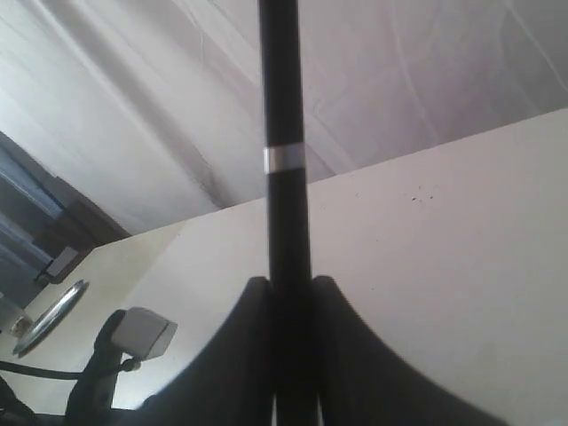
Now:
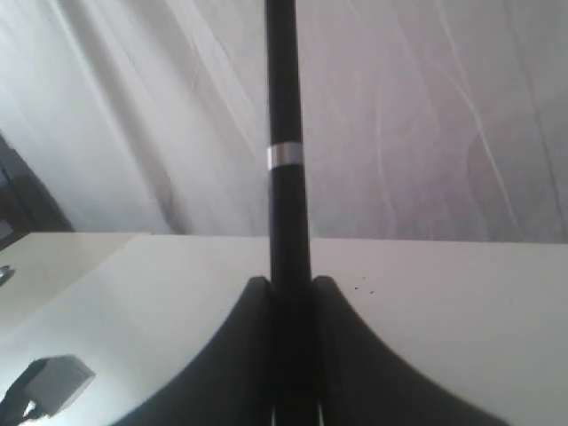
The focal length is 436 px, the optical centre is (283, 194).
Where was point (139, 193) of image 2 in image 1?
[181, 183]
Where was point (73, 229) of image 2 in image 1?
[129, 234]
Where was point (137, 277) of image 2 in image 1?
[198, 255]
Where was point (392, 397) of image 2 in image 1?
on the gripper
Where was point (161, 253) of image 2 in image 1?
[214, 229]
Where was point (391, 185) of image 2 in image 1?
[425, 97]
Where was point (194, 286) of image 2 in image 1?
[253, 246]
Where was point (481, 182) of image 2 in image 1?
[520, 62]
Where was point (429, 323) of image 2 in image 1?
[496, 208]
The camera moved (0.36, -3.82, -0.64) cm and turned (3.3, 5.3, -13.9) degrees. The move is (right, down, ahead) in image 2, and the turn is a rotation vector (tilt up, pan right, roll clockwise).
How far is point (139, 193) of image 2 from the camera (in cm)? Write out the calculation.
Match in image 1: (181, 183)
Lens distortion: small
Corrected for the turn = (181, 183) rotated by (-3.3, -5.3, 13.9) degrees = (141, 178)
Disparity in y = 178 − 193 = -15 px
Pixels from centre = 178 − 194 = -16 px
Depth = (focal length × move down − pixels from centre × move ahead) / disparity = (436 × (-3.82) − (-16) × (-0.64)) / (-15) = (-1665.52 − 10.24) / (-15) = -1675.76 / (-15) = 111.7 cm
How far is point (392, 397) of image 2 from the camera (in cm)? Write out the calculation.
Match in image 1: it moves with the camera, so can't triangulate
Depth by eye ≈ 6.5 cm
